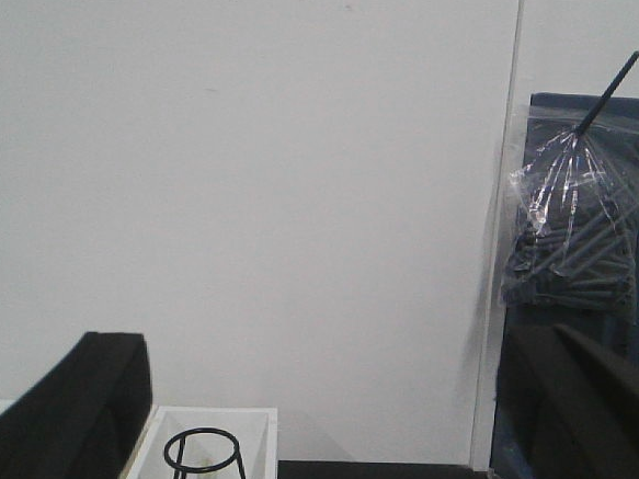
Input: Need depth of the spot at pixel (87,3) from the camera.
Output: around 68.6 centimetres
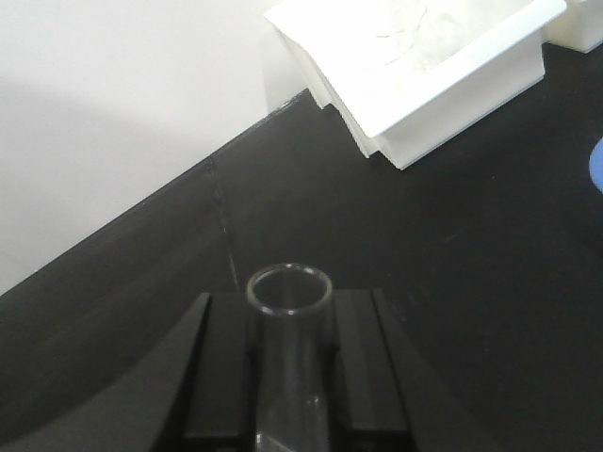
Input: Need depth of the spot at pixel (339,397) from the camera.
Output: around 8.0 centimetres
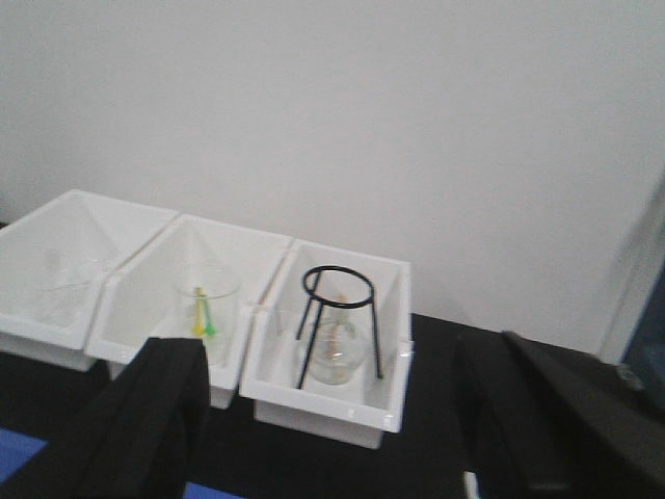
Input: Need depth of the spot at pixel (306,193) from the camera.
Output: around 71.7 centimetres
